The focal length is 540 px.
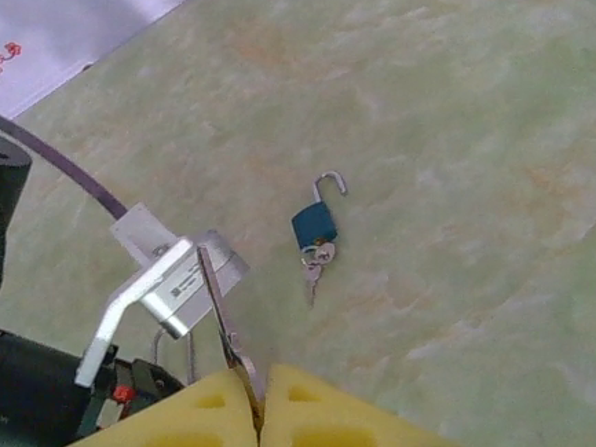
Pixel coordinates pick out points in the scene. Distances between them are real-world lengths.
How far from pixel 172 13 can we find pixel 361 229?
1.374 ft

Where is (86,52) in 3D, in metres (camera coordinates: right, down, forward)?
(-0.274, -0.221, 0.659)

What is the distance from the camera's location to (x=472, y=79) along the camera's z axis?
0.335 metres

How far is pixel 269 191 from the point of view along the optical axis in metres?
0.387

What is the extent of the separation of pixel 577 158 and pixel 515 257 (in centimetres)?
6.0

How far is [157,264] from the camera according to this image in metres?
0.211

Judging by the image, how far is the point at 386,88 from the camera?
0.370m

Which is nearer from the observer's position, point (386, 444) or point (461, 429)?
point (386, 444)

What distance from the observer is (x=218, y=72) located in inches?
19.56

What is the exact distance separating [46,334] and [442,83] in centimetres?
38.1

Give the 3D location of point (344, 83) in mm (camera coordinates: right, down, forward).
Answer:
(34, -104, 396)

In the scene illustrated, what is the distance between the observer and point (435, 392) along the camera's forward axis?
0.266 meters

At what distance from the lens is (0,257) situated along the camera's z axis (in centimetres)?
18.5

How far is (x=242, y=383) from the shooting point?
86 millimetres

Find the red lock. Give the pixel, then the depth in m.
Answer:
[121,392], 0.190 m

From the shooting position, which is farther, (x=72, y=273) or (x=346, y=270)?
(x=72, y=273)

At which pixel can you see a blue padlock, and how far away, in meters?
(314, 224), 0.337 meters

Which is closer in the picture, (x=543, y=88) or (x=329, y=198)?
(x=543, y=88)

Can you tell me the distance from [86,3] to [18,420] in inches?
21.68

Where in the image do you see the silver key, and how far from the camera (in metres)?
[314,273], 0.333 metres
